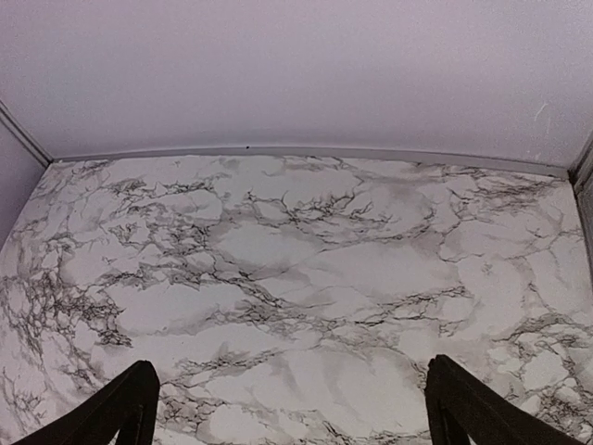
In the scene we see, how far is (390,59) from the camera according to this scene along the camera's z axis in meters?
0.329

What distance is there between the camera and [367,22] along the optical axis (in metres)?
0.298

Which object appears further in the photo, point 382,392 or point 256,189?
point 256,189

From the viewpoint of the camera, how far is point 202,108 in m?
0.471

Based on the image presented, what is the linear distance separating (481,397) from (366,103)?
388mm

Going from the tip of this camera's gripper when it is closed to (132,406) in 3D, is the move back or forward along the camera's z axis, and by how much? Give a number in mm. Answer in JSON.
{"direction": "back", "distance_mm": 17}

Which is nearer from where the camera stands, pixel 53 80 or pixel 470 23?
pixel 470 23

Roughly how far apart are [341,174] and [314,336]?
0.216 m

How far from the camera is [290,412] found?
28.0cm

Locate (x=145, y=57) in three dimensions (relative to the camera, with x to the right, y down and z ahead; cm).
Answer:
(-21.5, -24.4, 40.4)

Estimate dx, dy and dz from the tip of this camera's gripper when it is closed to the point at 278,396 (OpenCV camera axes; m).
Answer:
(-0.011, 0.126, 0.198)

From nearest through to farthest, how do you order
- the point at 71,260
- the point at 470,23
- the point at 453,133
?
the point at 470,23 < the point at 453,133 < the point at 71,260

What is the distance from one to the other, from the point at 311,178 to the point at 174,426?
0.358 m

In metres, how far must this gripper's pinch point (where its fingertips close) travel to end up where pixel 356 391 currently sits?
0.226

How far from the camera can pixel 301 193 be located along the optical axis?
1.389ft

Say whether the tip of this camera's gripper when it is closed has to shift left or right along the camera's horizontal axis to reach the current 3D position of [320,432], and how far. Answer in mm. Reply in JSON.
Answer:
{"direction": "right", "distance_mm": 29}

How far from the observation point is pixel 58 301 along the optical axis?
427mm

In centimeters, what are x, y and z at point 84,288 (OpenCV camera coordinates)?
(-32.1, 10.8, 42.7)

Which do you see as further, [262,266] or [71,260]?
[71,260]

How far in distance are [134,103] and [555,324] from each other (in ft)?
2.259

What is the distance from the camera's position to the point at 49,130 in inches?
24.44

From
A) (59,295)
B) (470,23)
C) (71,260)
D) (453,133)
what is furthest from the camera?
(71,260)

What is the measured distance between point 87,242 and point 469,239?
580 millimetres

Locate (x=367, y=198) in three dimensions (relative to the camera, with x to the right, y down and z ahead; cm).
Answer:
(9.9, -2.7, 39.5)

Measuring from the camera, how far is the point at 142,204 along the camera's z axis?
1.615 ft

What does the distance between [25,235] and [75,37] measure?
0.451 metres

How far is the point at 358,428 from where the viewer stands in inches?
10.08
